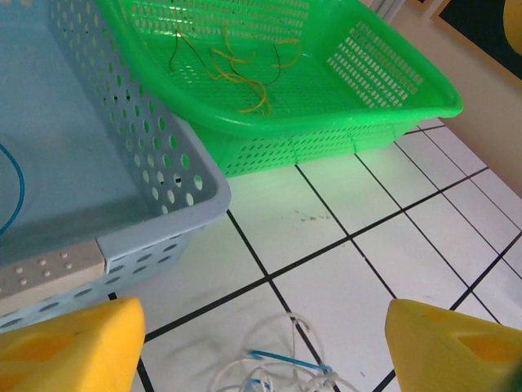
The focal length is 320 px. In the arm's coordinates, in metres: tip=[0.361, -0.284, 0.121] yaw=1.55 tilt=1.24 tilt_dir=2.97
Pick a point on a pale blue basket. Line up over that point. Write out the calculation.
Pale blue basket: pixel (163, 163)
Where the gripper would land: below the picture
Gap right in the picture ≈ -0.039 m
Gap up in the picture ≈ 0.107 m
Picture right, in the arm's axes = (cos(yaw), sin(yaw)) = (cos(1.55), sin(1.55)) = (0.021, 1.000)
Picture up, in the arm's axes = (-sin(yaw), cos(yaw)) = (-1.000, 0.021)
Move = gap right × picture right + gap up × picture up = -0.039 × (0.021, 1.000) + 0.107 × (-1.000, 0.021) = (-0.108, -0.037) m
Target = tip + move = (0.361, -0.284) + (-0.108, -0.037) = (0.253, -0.321) m
Distance to move = √((-0.108)² + (-0.037)²) = 0.114 m
Lined up before moving (within 0.02 m)? 0.114 ≥ 0.02, so no
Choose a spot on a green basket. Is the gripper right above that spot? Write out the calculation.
Green basket: pixel (391, 90)
Where the gripper would land: below the picture
Gap right in the picture ≈ 0.207 m
Gap up in the picture ≈ 0.352 m
Picture right, in the arm's axes = (cos(yaw), sin(yaw)) = (cos(1.55), sin(1.55)) = (0.021, 1.000)
Picture up, in the arm's axes = (-sin(yaw), cos(yaw)) = (-1.000, 0.021)
Move = gap right × picture right + gap up × picture up = 0.207 × (0.021, 1.000) + 0.352 × (-1.000, 0.021) = (-0.348, 0.214) m
Target = tip + move = (0.361, -0.284) + (-0.348, 0.214) = (0.013, -0.070) m
Distance to move = √((-0.348)² + 0.214²) = 0.409 m
Lined up (within 0.02 m)? 0.409 ≥ 0.02, so no
